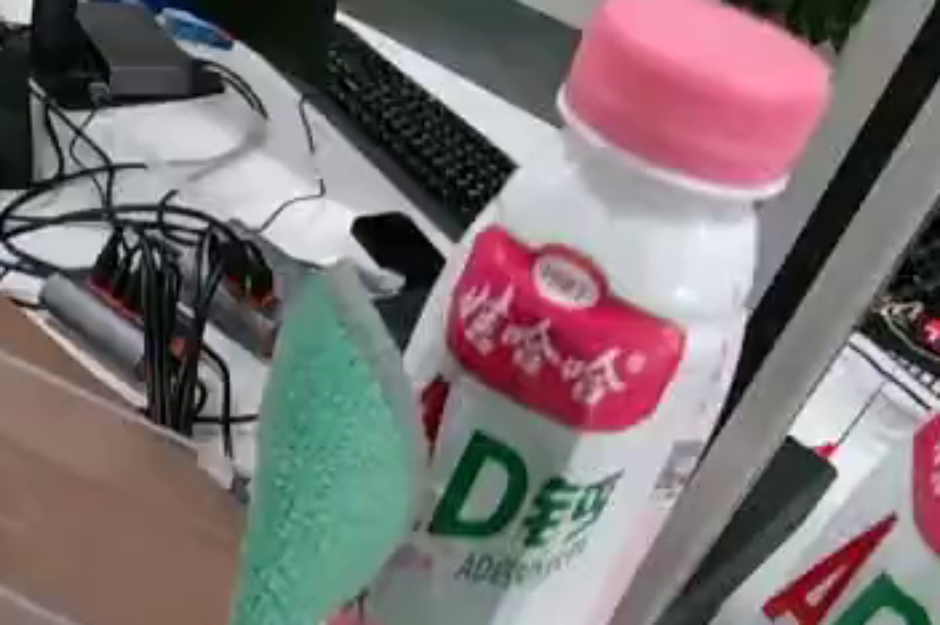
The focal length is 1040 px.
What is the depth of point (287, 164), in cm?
93.5
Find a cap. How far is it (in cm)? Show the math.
Pixel: (684, 84)
Edges: (583, 36), (807, 136)
Apparent size = sqrt((807 - 583)^2 + (136 - 36)^2) = 245 px
Physical size: about 3.8 cm
Depth = focal length * physical size / apparent size = 1040 * 3.8 / 245 = 16.1 cm
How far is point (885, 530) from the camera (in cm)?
19.3
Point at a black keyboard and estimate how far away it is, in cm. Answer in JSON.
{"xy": [436, 158], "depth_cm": 96.3}
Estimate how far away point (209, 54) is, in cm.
107.7
